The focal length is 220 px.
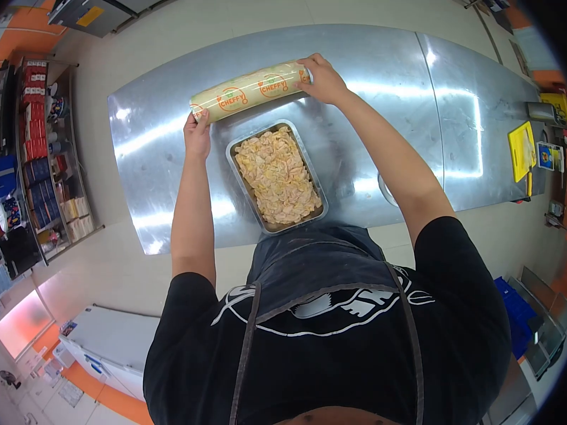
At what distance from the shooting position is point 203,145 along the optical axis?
1.660 ft

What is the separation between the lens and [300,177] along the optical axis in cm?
62.5

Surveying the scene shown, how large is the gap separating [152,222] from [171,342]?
2.010 ft

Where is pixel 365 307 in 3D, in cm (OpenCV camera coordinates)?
(9.0, 10.0, 20.6)

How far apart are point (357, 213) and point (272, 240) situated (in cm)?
28.6

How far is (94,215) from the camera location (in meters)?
1.519

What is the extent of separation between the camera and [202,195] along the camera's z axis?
1.598 ft

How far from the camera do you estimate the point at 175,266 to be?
397 millimetres

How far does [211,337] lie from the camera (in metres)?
0.225

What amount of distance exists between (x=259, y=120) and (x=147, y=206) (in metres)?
0.506

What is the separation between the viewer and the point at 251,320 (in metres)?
0.222

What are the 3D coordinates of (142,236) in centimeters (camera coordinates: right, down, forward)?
(-56.2, 9.2, 73.5)

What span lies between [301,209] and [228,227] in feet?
0.818

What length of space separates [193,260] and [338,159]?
493 mm

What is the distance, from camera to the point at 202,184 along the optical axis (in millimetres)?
498

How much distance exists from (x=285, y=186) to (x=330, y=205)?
0.534 feet

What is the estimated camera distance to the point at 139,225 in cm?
72.3

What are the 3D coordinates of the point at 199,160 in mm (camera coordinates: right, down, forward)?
(-204, -131, 495)
